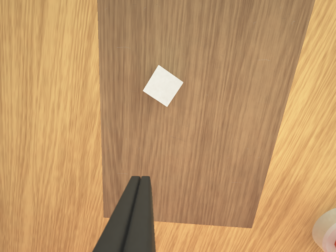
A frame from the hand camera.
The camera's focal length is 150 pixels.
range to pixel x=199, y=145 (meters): 0.21
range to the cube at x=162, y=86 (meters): 0.16
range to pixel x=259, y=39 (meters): 0.18
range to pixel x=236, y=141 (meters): 0.21
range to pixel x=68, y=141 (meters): 0.21
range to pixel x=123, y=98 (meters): 0.20
